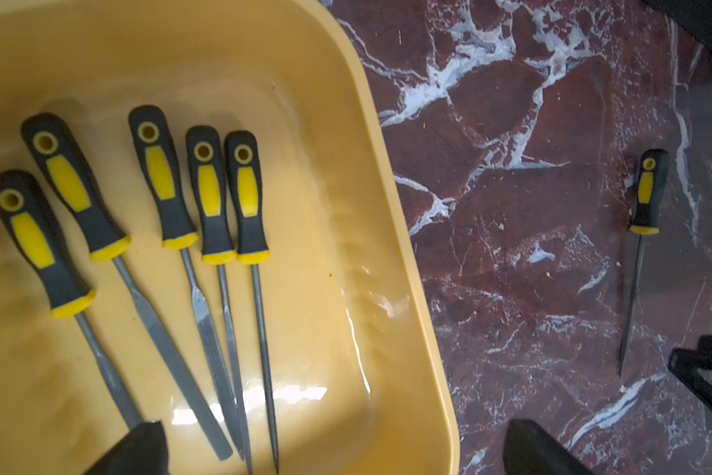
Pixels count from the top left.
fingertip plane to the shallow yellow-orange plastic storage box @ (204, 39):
11 centimetres
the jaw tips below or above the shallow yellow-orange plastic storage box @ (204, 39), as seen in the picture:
Below
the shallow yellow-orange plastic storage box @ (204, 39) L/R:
Left
